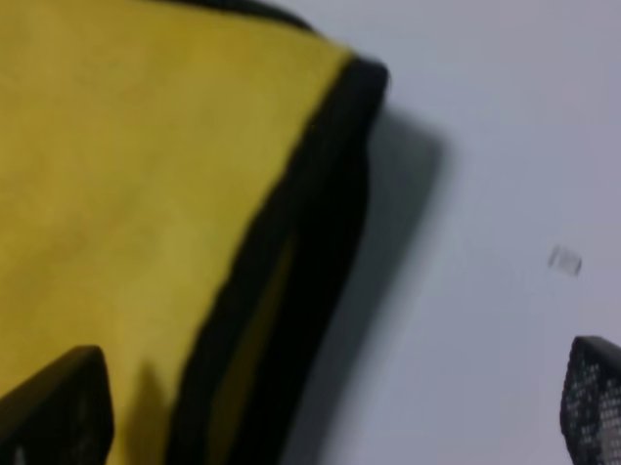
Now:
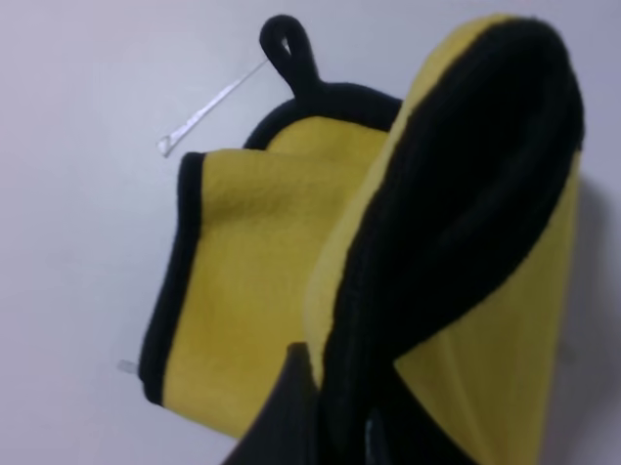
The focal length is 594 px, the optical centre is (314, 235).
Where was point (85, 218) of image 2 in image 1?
out of view
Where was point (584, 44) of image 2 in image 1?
out of view
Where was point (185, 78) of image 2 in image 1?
out of view
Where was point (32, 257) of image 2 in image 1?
out of view
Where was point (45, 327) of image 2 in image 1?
out of view
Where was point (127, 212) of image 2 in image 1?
out of view
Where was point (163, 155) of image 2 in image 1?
out of view
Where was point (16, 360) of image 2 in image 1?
out of view
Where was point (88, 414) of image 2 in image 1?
out of view
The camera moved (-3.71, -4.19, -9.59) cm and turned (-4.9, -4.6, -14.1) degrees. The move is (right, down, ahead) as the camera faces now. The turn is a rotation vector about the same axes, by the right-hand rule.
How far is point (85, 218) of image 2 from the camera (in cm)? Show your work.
In image 1: out of view, so can't triangulate
Depth by eye ≈ 25.9 cm
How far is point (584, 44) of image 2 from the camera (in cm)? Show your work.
In image 1: out of view, so can't triangulate
Depth by eye ≈ 24.0 cm
